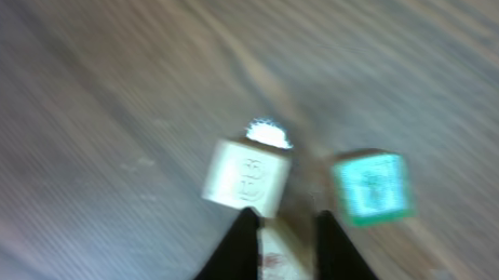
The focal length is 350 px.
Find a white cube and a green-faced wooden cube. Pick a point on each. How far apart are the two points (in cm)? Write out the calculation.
White cube: at (250, 167), depth ≈ 16.4 cm
Green-faced wooden cube: at (372, 181), depth ≈ 16.2 cm
Difference in the image plane ≈ 5.7 cm
Depth difference = 16.4 − 16.2 = 0.2 cm
Straight-line distance = √(difference in the image plane² + depth difference²) = √(5.7² + 0.2²) = 5.7 cm
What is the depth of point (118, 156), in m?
0.197
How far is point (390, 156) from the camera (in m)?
0.163
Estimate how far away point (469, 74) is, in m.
0.196
